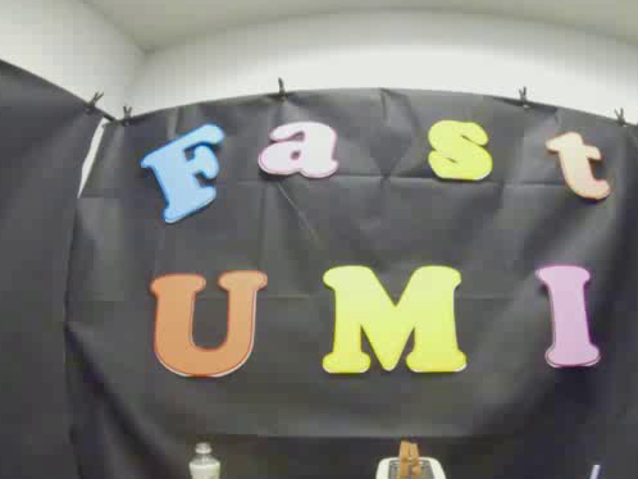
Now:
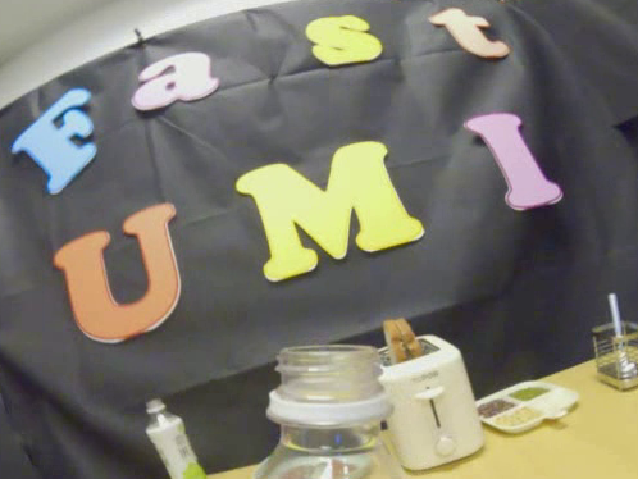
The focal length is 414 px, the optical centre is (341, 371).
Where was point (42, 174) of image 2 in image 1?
[162, 199]
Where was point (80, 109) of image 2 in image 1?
[211, 147]
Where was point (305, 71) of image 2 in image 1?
[416, 177]
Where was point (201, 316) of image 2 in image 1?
[260, 380]
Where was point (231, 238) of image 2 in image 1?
[305, 322]
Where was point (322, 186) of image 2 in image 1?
[394, 299]
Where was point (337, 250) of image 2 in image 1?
[388, 362]
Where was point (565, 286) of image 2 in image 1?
[569, 436]
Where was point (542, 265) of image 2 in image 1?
[556, 414]
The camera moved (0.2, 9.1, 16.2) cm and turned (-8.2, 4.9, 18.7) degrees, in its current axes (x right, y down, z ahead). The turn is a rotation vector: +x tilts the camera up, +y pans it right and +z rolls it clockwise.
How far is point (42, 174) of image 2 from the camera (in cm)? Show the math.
Same point in image 1: (162, 199)
Lens distortion: too large to triangulate
Depth by eye ≈ 73.7 cm
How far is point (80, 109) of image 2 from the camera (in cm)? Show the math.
Same point in image 1: (211, 147)
Lens distortion: too large to triangulate
Depth by eye ≈ 72.1 cm
